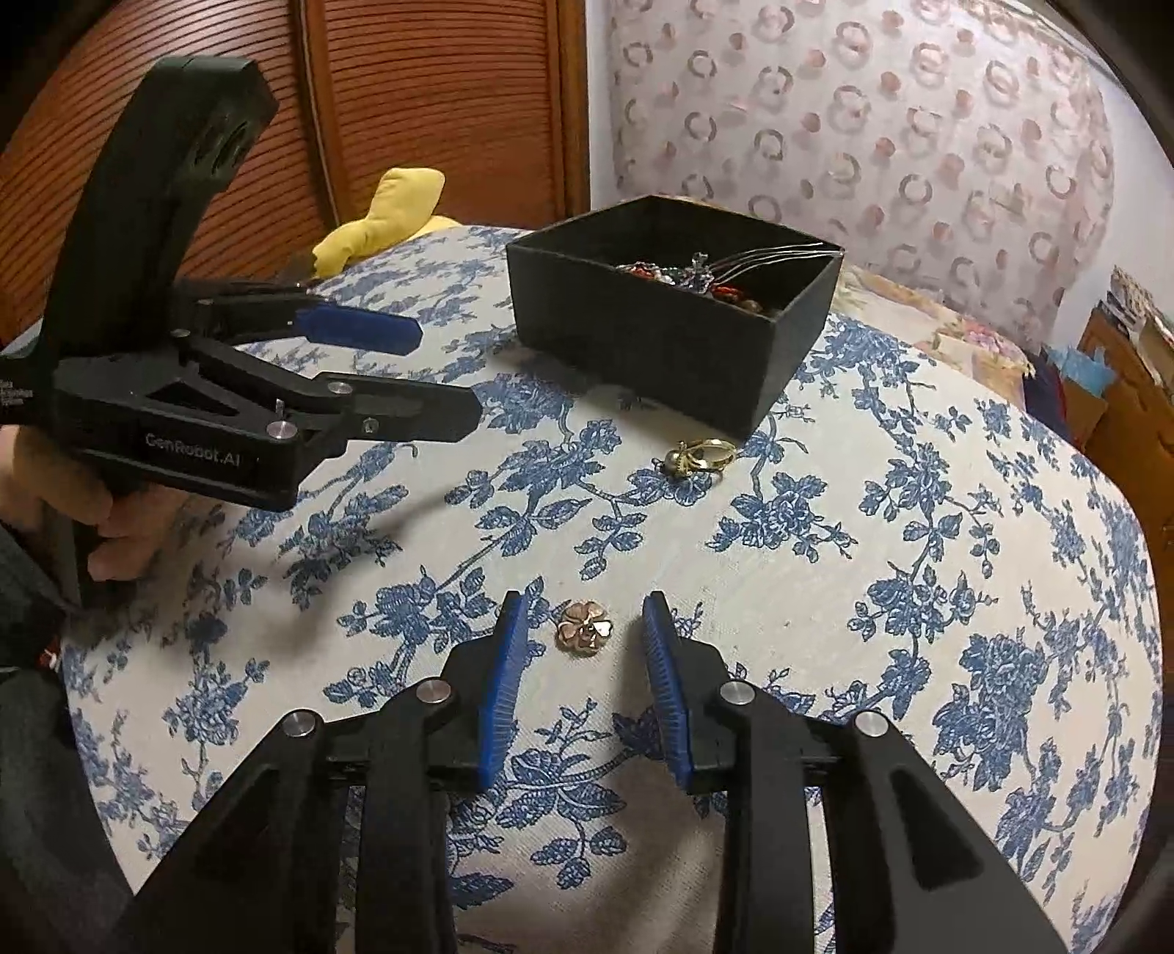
the small rose-gold flower brooch - width = 1.6cm
camera depth of the black open box = 16.2cm
camera range to the small rose-gold flower brooch = 12.6cm
direct distance the black open box seen at (661, 331)–the gold pearl clip seen at (698, 457) = 5.0cm
